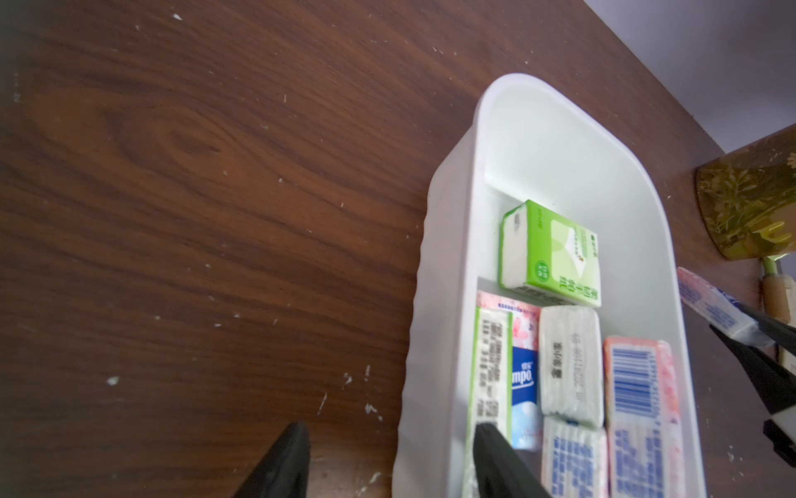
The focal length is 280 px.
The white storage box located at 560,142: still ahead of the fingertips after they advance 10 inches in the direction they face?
Nope.
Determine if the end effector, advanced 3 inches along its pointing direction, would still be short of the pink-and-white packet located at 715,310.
Yep.
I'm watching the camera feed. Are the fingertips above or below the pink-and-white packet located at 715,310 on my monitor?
Below.
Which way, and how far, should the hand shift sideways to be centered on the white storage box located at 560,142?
Right 4.0 inches.
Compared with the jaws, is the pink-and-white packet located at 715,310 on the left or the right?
Right.
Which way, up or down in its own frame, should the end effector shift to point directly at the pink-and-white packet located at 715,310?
Down.
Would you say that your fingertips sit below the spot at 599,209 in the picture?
Yep.
